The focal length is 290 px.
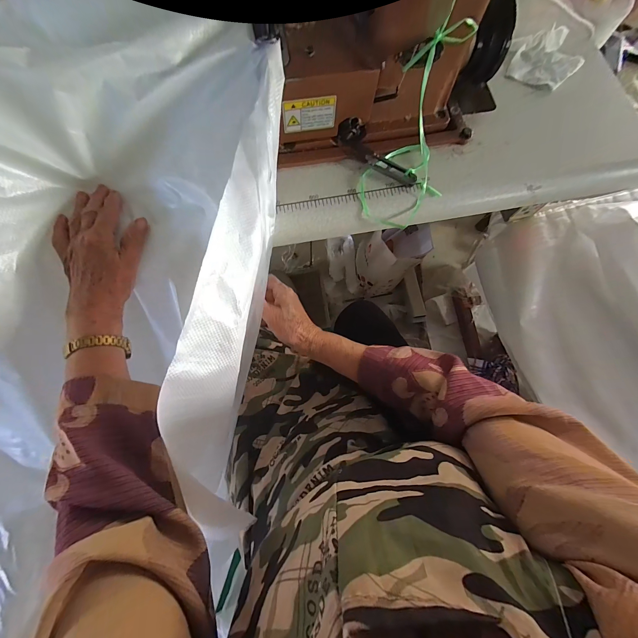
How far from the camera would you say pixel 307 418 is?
0.440 metres

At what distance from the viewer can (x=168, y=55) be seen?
304 mm

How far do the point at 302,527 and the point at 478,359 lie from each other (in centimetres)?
95.9

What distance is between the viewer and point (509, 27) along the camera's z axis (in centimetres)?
33.9

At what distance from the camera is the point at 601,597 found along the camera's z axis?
132mm

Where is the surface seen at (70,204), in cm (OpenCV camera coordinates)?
(-30.8, -14.2, 35.7)

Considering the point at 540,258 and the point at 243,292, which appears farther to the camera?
the point at 540,258

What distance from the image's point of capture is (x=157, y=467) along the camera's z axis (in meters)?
0.287

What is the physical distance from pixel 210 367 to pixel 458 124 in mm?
451

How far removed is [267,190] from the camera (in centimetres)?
29.8

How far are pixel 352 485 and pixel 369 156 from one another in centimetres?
38.5

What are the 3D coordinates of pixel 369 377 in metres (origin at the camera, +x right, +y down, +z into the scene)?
(0.067, 0.076, 0.376)

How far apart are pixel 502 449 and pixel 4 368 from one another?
1.790ft

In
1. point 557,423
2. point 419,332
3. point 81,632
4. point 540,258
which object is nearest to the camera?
point 81,632

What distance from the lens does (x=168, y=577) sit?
0.717 ft

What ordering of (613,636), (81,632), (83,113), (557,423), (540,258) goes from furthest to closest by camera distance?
(540,258)
(83,113)
(557,423)
(81,632)
(613,636)

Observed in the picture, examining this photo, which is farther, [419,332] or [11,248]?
[419,332]

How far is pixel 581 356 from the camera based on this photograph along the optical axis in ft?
1.669

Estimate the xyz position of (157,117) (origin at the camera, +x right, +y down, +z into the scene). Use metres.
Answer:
(-0.178, -0.222, 0.318)

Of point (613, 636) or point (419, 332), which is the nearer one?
point (613, 636)

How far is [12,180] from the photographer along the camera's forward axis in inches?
12.32

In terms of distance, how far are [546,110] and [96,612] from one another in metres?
0.861

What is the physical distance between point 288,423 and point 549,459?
340 millimetres
